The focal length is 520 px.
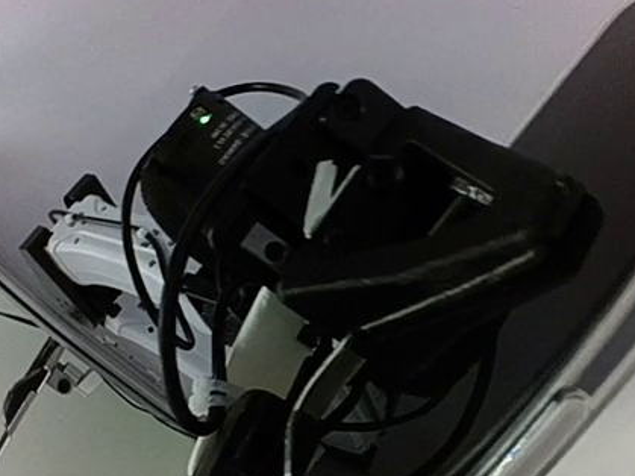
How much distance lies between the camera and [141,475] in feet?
4.332

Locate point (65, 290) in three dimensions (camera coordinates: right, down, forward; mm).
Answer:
(-227, 42, 432)

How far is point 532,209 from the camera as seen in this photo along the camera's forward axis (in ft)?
0.262

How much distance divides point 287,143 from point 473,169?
0.066 meters

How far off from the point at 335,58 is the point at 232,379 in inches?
18.63

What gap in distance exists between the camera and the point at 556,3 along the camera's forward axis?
20.54 inches

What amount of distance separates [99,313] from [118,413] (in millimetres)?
920

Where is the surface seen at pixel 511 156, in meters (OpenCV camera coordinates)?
(0.037, -0.016, 0.096)

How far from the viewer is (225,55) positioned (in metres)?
0.561

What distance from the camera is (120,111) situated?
0.587m

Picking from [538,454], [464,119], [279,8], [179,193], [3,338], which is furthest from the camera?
[3,338]

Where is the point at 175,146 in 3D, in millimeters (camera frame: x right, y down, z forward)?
(-61, -40, 216)

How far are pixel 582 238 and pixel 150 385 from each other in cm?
74.0

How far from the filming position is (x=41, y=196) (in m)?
0.627

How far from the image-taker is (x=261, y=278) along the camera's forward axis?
0.159m

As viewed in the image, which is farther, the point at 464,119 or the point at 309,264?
the point at 464,119

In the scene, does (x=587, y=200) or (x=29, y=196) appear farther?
(x=29, y=196)

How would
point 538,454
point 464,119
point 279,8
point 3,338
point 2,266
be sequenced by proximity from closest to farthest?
point 538,454, point 279,8, point 464,119, point 2,266, point 3,338

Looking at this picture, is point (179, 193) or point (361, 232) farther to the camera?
point (179, 193)

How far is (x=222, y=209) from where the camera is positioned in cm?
15.3

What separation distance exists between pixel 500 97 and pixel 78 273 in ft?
1.589

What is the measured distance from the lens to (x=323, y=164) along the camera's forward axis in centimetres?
15.4

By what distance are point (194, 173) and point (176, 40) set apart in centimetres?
40.7
